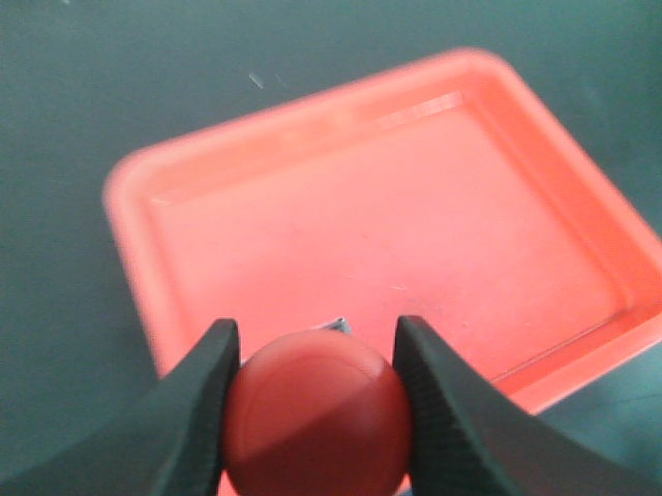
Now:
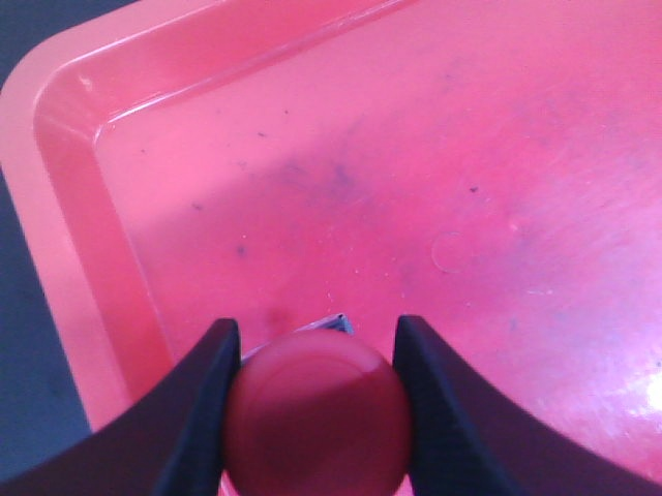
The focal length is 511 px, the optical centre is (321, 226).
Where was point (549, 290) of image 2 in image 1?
[409, 290]
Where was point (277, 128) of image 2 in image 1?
[260, 205]
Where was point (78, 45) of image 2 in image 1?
[157, 158]
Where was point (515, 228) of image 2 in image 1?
[390, 258]
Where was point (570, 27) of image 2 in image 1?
[417, 160]
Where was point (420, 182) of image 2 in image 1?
[338, 234]
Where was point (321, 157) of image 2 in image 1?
[284, 220]
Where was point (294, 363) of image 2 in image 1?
moved
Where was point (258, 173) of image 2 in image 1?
[248, 228]
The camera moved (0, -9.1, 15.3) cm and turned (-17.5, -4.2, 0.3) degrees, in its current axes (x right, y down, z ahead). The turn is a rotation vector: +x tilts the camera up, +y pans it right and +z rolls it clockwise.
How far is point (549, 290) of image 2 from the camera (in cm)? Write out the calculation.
Same point in image 1: (409, 290)
Lens distortion: small
Without the rotation = (409, 290) rotated by (17.5, 4.2, -0.3) degrees = (449, 132)
Shift in y = 132 - 290 = -158 px
Pixels from centre = 132 - 226 = -94 px
Depth = (focal length * move down - pixels from centre * move ahead) / shift = (511 * (-9.1) - (-94) * 15.3) / (-158) = (-4650.1 - (-1438.2)) / (-158) = -3211.9 / (-158) = 20.3 cm
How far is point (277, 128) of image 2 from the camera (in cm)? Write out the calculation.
Same point in image 1: (260, 205)
Lens distortion: small
Without the rotation = (260, 205) rotated by (17.5, 4.2, -0.3) degrees = (295, 42)
Shift in y = 42 - 128 = -86 px
Pixels from centre = 42 - 226 = -184 px
Depth = (focal length * move down - pixels from centre * move ahead) / shift = (511 * (-9.1) - (-184) * 15.3) / (-86) = (-4650.1 - (-2815.2)) / (-86) = -1834.9 / (-86) = 21.3 cm
